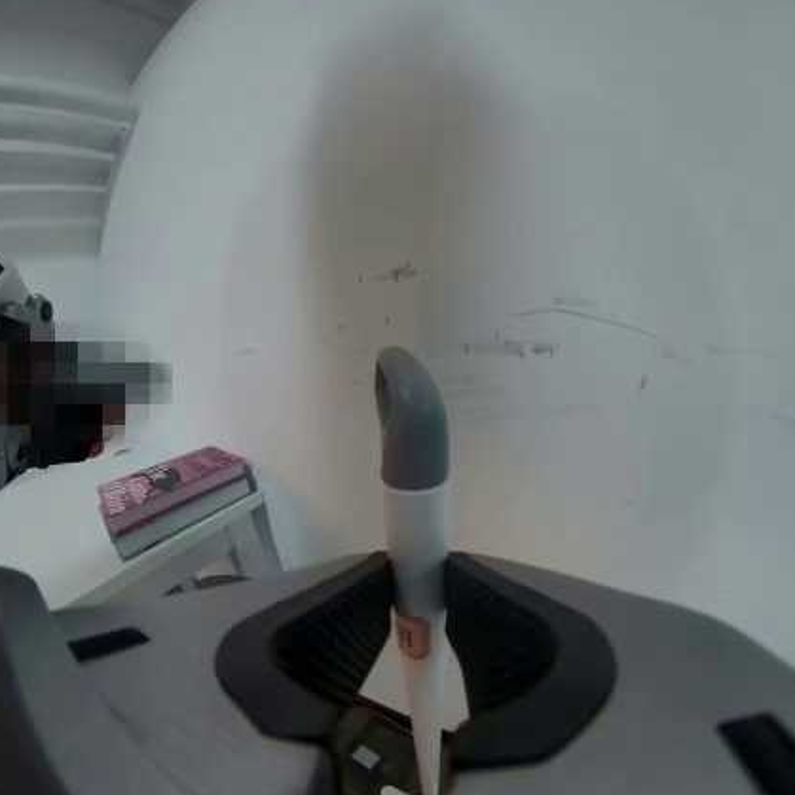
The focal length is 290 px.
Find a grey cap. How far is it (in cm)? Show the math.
Location: (410, 408)
Edges: (381, 421), (445, 415)
Apparent span = √((445 - 381)² + (421 - 415)²) = 64 px
Physical span ≈ 2.1 cm
Depth = focal length · physical span / apparent span = 290 · 2.1 / 64 = 9.5 cm
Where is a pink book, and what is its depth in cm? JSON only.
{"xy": [209, 465], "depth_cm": 43.4}
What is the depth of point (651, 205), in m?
0.17
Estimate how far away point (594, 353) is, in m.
0.22
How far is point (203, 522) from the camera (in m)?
0.38
